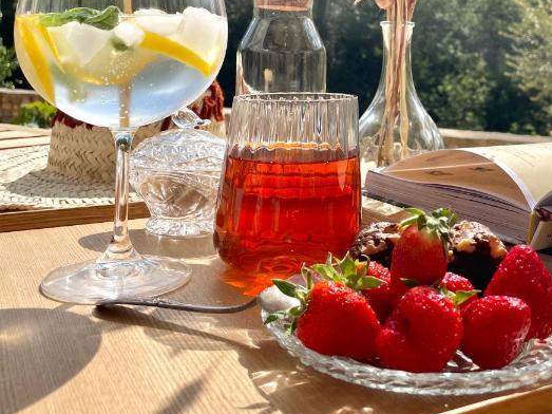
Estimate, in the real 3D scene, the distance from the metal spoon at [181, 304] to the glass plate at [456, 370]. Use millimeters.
142 mm.
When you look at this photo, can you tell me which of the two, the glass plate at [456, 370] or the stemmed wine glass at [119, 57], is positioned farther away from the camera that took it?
The stemmed wine glass.
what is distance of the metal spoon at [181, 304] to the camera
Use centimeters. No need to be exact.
60 cm.
